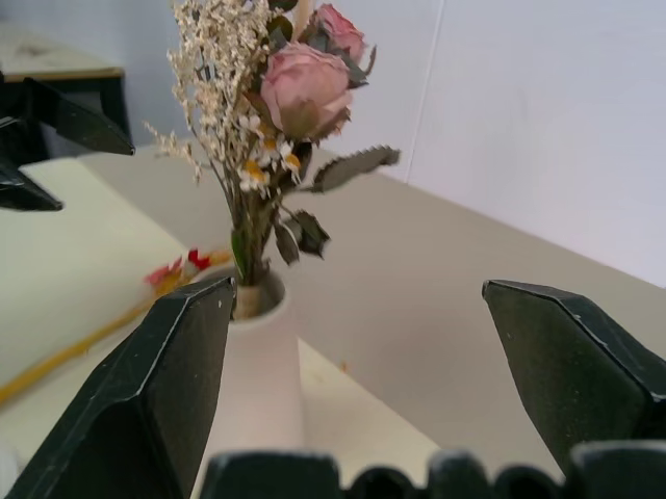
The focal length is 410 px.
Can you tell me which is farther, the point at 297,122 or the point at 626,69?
the point at 626,69

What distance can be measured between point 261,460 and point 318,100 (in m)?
0.154

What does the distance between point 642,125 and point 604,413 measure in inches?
21.11

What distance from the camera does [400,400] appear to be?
1.156 ft

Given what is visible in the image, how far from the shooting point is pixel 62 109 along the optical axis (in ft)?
0.858

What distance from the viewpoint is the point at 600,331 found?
0.224ft

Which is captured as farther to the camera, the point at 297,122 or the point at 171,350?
the point at 297,122

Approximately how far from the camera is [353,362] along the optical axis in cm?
38.3

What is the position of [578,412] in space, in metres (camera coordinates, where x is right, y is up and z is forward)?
(0.043, -0.028, 0.071)

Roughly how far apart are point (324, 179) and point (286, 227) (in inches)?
1.12

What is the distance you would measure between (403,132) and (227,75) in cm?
53.0

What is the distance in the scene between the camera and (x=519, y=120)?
551mm

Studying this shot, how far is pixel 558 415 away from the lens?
76 millimetres

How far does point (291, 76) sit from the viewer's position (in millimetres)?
170

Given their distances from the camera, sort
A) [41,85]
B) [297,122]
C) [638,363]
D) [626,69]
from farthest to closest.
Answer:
[626,69]
[41,85]
[297,122]
[638,363]

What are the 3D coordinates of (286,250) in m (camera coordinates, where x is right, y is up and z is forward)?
(-0.020, -0.001, 0.197)

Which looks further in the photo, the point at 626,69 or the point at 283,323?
the point at 626,69

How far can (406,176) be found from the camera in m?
0.689

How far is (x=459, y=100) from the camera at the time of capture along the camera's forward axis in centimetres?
59.8

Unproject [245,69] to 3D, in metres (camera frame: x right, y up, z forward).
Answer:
(-0.036, 0.078, 0.178)

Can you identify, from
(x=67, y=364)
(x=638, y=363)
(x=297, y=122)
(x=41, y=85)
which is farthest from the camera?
(x=67, y=364)

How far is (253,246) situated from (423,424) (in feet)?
0.721

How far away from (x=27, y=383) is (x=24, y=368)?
2.1 cm
